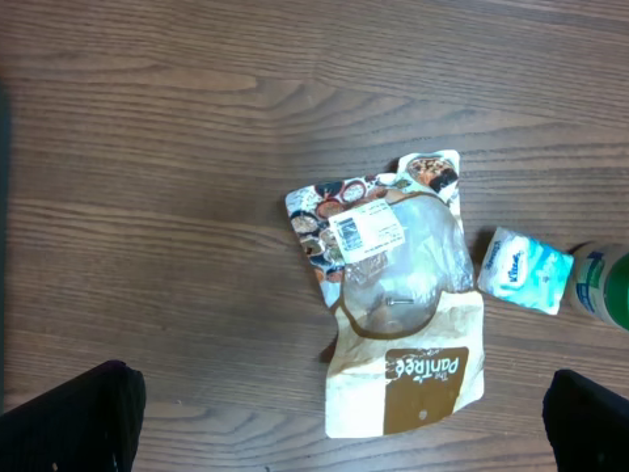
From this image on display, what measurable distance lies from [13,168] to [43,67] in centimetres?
8.7

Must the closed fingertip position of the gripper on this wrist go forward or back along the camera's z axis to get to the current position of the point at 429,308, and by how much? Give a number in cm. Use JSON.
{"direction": "forward", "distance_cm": 24.7}

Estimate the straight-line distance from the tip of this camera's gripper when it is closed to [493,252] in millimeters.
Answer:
267

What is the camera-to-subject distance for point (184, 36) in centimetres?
35.8

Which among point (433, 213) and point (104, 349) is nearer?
point (433, 213)

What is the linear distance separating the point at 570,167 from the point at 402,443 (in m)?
0.29

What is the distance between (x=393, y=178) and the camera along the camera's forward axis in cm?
33.0

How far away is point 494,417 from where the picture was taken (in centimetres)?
37.1

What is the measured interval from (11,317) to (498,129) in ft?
1.46

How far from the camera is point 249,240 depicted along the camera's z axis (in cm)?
36.6

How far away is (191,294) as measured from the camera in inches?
14.56

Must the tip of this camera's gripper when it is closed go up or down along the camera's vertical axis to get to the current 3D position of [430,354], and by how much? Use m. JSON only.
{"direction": "down", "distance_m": 0.057}

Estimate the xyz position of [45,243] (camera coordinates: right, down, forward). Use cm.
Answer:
(-22.6, 0.6, 37.0)

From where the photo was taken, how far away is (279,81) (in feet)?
1.18

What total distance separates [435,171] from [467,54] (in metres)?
0.11

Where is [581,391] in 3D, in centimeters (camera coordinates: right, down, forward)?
(5.2, 3.0, 8.0)

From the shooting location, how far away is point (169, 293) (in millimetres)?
370

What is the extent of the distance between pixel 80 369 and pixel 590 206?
1.527 feet

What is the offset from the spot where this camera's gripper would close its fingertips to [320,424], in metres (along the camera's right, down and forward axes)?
(0.000, 0.132, 0.279)

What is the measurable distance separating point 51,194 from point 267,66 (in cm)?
21.0

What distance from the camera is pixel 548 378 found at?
36.9 cm

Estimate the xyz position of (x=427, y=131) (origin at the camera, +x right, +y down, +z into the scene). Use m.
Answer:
(0.097, -0.089, 0.358)

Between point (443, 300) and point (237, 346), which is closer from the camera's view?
point (443, 300)

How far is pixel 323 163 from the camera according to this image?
0.36m
